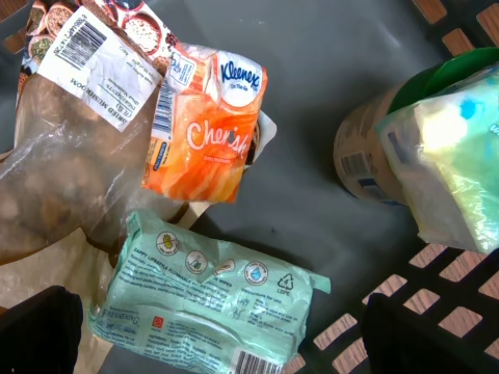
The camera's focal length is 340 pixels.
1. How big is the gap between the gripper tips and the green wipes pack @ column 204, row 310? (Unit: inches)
Distance is 3.5 inches.
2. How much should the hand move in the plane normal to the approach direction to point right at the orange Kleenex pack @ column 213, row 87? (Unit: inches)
It's 0.1 inches left and 1.8 inches up.
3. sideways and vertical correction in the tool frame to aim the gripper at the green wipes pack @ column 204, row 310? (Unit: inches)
You'd move 0.3 inches left and 2.5 inches down.
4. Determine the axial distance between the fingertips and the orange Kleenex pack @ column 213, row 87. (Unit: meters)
Approximately 0.090 meters.
